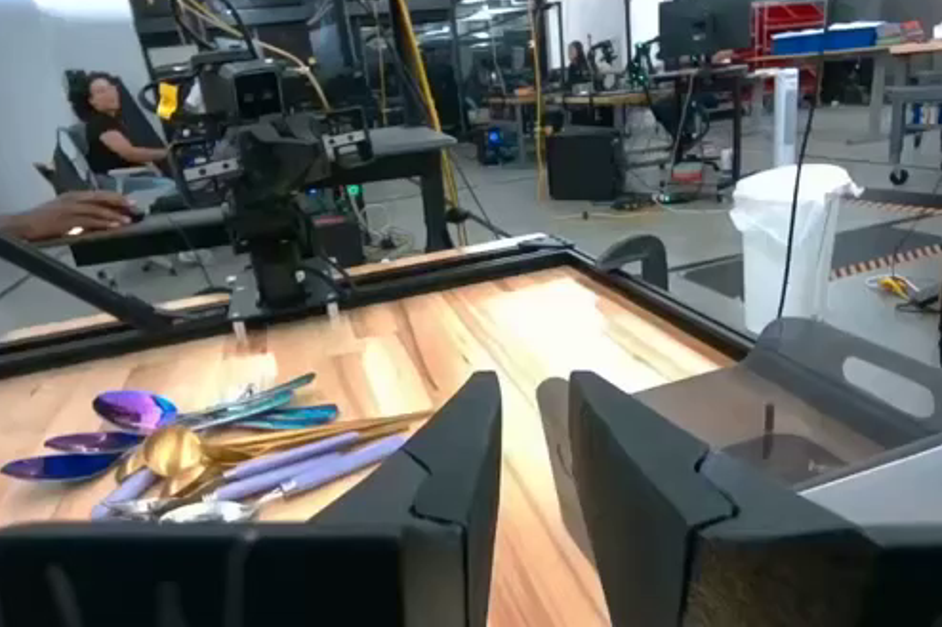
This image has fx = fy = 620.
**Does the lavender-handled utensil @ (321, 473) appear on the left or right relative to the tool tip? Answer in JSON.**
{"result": "left"}

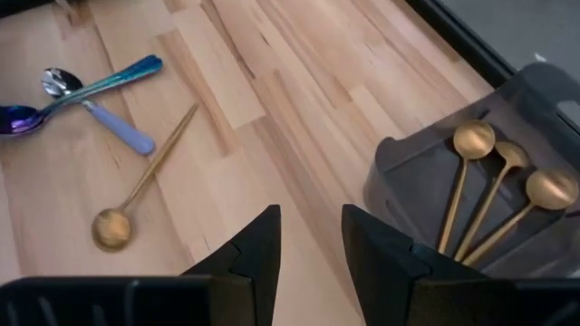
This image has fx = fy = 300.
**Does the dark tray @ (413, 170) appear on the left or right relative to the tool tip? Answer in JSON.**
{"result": "right"}

